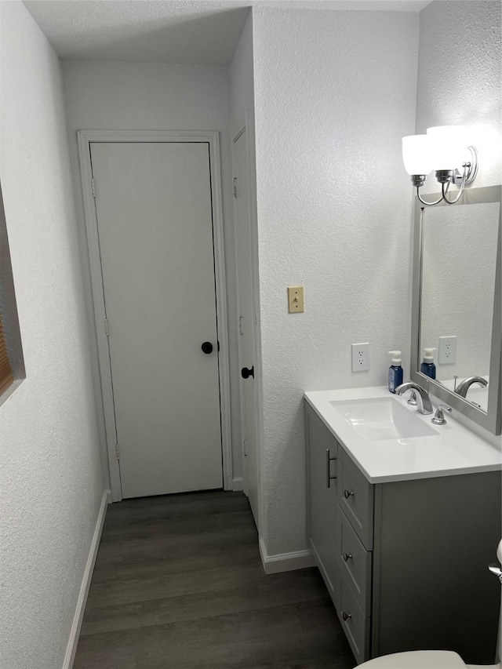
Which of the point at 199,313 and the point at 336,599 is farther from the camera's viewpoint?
the point at 199,313

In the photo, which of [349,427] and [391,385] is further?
[391,385]

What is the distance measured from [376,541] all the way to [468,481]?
1.16ft

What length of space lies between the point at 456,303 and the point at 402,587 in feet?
3.34

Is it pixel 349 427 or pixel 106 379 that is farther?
pixel 106 379

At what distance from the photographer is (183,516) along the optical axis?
3043 mm

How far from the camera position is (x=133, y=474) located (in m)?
3.21

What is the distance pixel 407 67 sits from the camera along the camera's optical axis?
220cm

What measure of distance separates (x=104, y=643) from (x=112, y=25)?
2543 mm

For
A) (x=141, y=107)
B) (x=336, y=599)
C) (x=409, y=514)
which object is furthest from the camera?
(x=141, y=107)

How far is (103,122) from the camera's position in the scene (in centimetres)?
279

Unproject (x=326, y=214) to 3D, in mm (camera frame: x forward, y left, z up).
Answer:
(2262, -323, 513)

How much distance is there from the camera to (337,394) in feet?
7.78

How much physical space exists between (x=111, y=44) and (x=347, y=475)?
2.15 metres

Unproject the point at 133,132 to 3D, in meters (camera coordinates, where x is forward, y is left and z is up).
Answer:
(2.82, 0.62, 1.07)

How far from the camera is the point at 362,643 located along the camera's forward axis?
5.79 ft

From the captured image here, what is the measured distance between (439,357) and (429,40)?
4.14 ft

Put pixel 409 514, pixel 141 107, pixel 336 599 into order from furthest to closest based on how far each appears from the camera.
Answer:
pixel 141 107 > pixel 336 599 > pixel 409 514

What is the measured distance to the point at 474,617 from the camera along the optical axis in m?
1.78

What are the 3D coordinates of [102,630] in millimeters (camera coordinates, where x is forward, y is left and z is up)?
(2229, 625, -1244)

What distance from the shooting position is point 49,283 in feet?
6.93

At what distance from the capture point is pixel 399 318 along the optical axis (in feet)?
7.86

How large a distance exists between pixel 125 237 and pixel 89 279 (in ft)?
1.00
